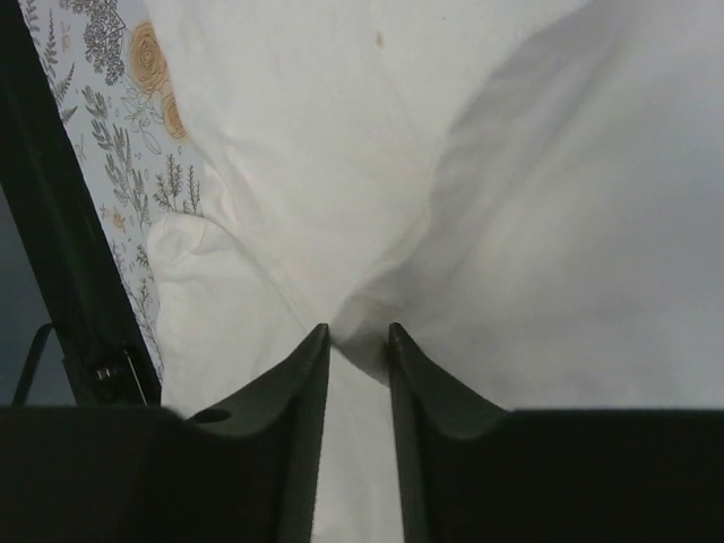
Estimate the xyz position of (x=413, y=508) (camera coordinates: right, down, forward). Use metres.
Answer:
(0.009, 0.042, 0.081)

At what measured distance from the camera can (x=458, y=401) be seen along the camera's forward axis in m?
0.08

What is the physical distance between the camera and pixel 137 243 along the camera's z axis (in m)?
0.30

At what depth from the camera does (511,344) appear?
169 mm

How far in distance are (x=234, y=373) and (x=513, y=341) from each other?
0.17m

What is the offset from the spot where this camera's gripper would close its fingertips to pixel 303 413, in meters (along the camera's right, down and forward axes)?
(-0.010, 0.008, -0.061)

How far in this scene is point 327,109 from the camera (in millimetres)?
206

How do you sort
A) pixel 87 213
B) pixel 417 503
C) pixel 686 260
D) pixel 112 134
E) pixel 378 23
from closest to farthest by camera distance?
1. pixel 417 503
2. pixel 686 260
3. pixel 378 23
4. pixel 112 134
5. pixel 87 213

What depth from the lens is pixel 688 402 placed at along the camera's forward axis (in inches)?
5.99

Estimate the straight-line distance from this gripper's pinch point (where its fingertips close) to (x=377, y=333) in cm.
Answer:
0.8

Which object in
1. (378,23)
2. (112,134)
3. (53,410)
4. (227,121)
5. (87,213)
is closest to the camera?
(53,410)

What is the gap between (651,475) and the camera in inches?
1.20

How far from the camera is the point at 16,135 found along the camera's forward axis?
0.36m

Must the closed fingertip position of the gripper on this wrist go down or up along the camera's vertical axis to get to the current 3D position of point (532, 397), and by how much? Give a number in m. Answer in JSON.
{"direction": "down", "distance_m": 0.029}

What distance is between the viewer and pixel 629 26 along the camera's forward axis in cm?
14.3

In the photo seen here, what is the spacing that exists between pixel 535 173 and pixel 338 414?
155mm

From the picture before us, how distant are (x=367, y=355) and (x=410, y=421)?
0.227ft

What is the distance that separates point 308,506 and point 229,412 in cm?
3.6

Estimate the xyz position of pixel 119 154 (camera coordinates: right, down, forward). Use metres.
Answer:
(-0.163, -0.082, 0.295)

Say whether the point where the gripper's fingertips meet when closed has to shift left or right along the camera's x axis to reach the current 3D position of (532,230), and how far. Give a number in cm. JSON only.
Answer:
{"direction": "right", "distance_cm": 6.0}

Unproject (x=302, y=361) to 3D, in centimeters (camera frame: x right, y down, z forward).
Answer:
(-1.4, 2.1, 10.8)

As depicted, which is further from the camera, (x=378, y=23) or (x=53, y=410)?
(x=378, y=23)

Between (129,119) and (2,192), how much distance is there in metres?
0.20

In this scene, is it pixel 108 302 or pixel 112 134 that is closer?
pixel 112 134

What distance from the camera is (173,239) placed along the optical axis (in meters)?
0.27

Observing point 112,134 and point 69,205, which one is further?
point 69,205

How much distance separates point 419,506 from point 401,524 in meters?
0.18
